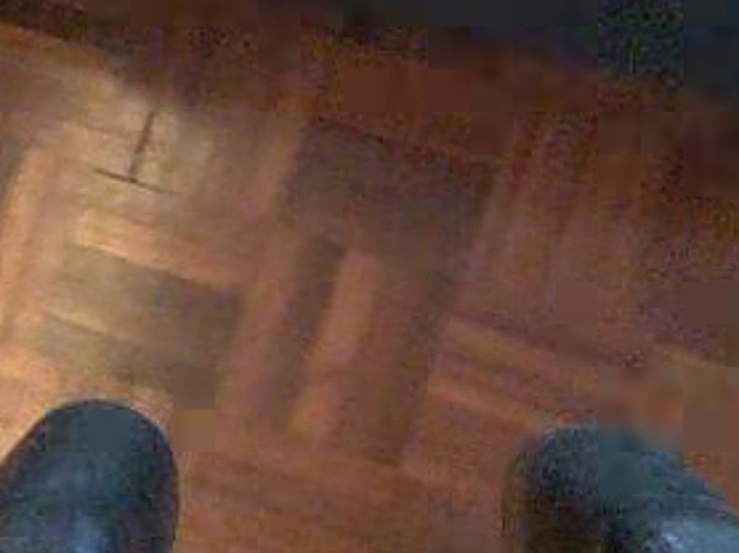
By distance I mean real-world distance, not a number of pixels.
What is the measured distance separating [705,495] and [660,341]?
60.9 cm

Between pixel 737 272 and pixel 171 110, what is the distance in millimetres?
363

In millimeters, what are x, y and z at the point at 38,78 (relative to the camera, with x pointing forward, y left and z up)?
(692, 214, 126)

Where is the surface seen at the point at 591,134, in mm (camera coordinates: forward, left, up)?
(682, -134, 84)

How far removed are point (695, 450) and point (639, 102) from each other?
214 mm

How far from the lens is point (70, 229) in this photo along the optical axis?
681 mm

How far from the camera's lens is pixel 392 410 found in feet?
2.179

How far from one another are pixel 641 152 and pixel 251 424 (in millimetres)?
291

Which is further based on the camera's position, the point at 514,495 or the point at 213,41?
the point at 213,41

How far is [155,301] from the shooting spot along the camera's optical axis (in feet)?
2.213

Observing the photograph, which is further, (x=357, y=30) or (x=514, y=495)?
(x=357, y=30)

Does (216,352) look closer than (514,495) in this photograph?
No

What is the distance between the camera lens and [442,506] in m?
0.655

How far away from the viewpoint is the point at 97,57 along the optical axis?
0.693 meters

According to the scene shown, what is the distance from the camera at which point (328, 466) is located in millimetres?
662

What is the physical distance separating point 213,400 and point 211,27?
9.28 inches

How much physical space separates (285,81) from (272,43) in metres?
0.025

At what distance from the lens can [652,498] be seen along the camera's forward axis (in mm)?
79

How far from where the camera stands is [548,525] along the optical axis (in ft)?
0.296

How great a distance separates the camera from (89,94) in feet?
2.266

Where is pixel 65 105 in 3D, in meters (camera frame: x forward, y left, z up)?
(0.690, 0.196, 0.109)
